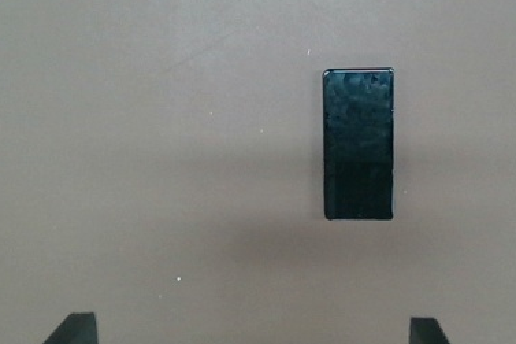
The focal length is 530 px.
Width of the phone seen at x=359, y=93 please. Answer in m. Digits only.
0.070
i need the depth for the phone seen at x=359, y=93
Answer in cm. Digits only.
53.8
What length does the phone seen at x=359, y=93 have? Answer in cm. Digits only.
15.4
